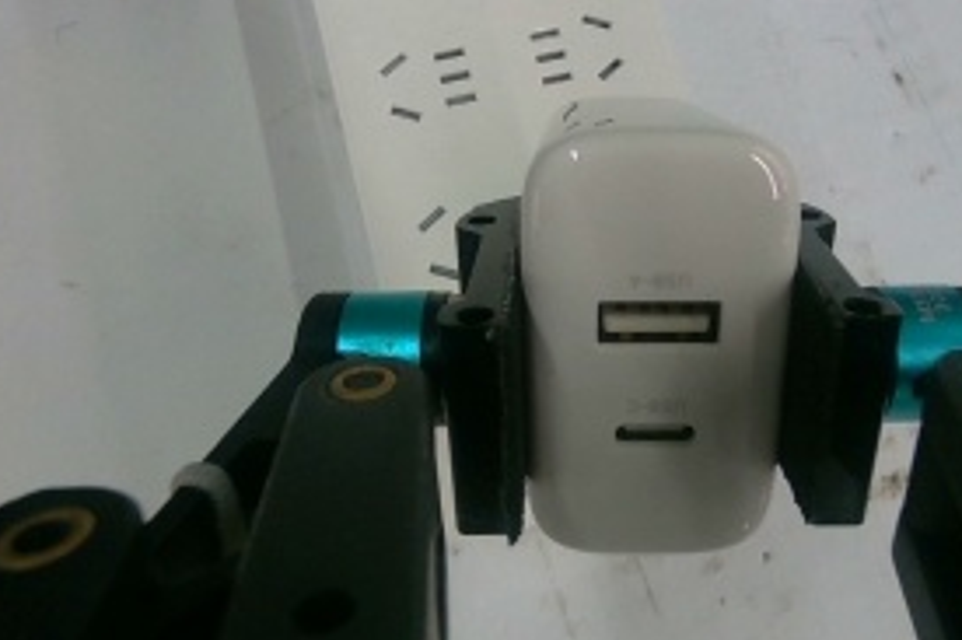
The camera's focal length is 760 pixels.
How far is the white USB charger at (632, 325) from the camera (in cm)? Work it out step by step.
Physical span ≈ 3.2 cm
Opposite edges: (529, 325), (785, 325)
Span in the image = 785 - 529 = 256 px
Depth = focal length * physical span / span in the image = 760 * 3.2 / 256 = 9.5 cm
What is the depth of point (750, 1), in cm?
24.0
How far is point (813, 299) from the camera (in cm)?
8.8
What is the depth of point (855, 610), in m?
0.207
